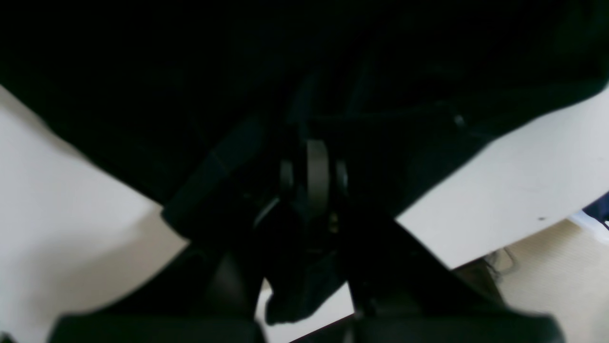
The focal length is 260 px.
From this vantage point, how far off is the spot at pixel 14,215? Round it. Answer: approx. 19 centimeters
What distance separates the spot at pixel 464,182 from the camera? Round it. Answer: approx. 16 centimeters
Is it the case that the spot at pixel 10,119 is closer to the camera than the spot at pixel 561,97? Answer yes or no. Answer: no
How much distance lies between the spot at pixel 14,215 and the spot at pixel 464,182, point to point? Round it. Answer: approx. 32 centimeters
